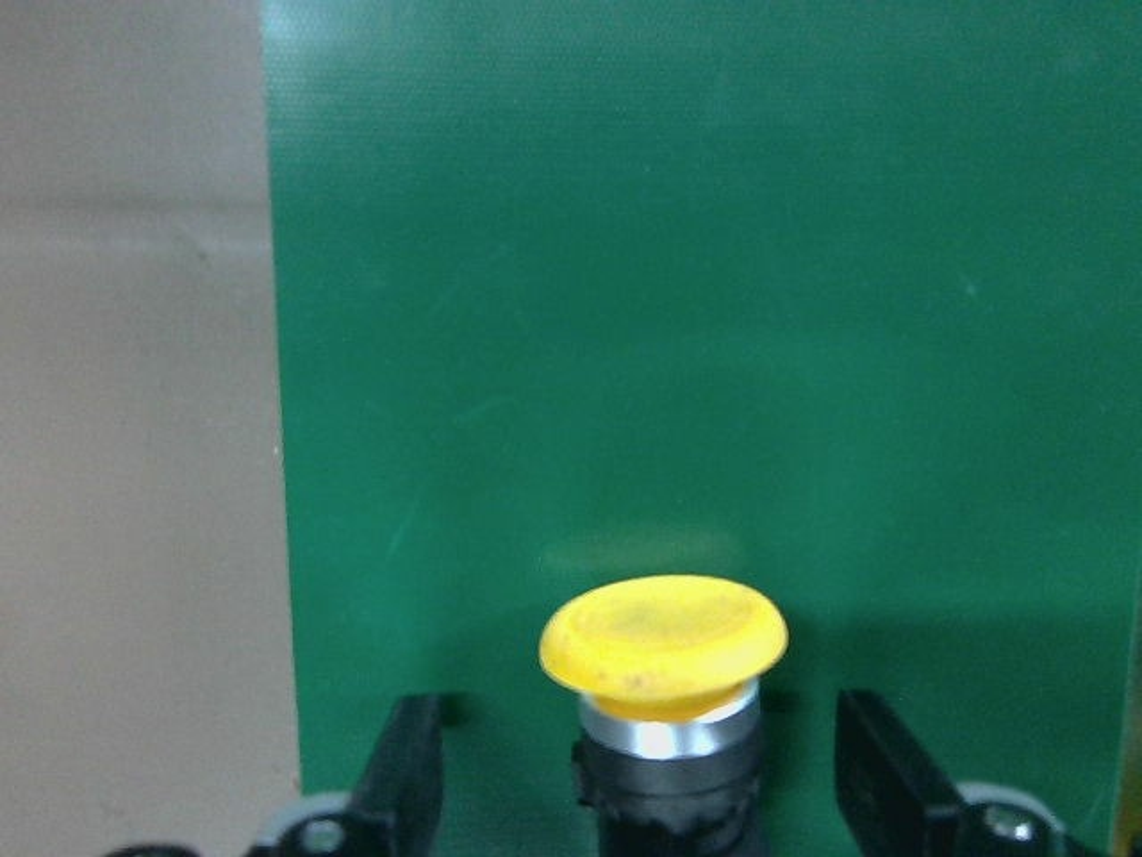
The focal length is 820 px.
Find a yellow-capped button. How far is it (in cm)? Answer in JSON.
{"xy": [664, 647], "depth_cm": 12.5}
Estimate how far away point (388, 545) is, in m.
0.142
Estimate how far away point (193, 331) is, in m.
0.208
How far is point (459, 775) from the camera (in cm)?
14.9
